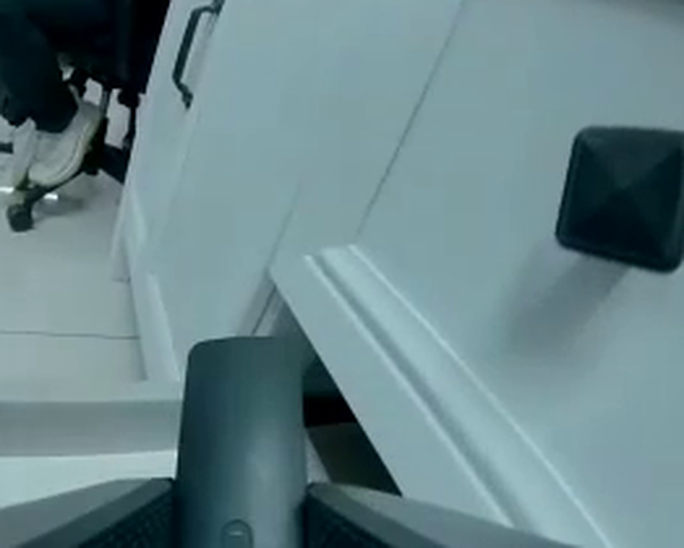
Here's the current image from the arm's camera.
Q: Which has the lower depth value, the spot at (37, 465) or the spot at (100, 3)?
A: The spot at (37, 465)
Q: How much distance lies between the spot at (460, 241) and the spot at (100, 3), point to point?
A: 0.914 metres
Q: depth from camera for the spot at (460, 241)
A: 0.127 metres
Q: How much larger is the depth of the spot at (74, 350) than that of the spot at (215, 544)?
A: 0.503 metres
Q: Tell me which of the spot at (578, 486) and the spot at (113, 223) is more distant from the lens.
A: The spot at (113, 223)
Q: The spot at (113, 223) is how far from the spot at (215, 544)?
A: 1.107 metres
